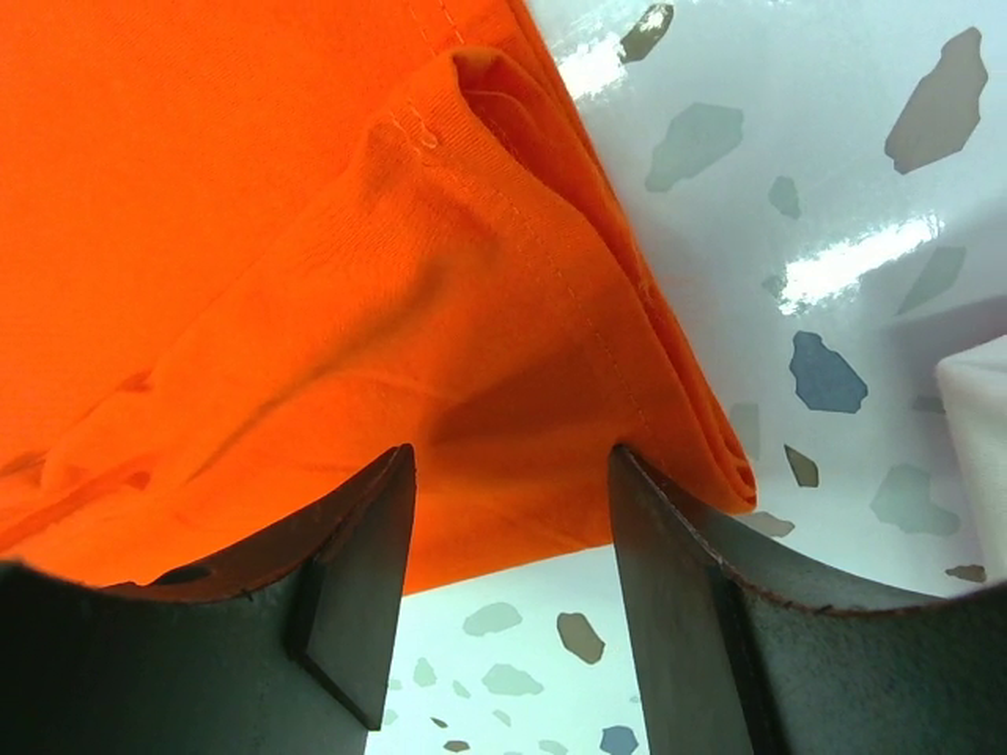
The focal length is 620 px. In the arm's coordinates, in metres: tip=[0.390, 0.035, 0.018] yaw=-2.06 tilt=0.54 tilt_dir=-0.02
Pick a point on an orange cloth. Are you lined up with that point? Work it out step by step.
Orange cloth: pixel (312, 235)
Where the gripper would land: (515, 452)
Error right in the image: about -0.048 m
Error up in the image: about 0.052 m
Image right, in the arm's axes = (cos(yaw), sin(yaw)) = (cos(-2.06), sin(-2.06)) = (-0.470, -0.883)
Image up, in the arm's axes = (-sin(yaw), cos(yaw)) = (0.883, -0.470)
Move = error right * image right + error up * image up = -0.048 * (-0.470, -0.883) + 0.052 * (0.883, -0.470) = (0.068, 0.018) m
Target = tip + move = (0.390, 0.035) + (0.068, 0.018) = (0.458, 0.053) m
Distance to move = sqrt(0.068^2 + 0.018^2) = 0.070 m
Lined up (within 0.02 m)? 0.070 >= 0.02, so no
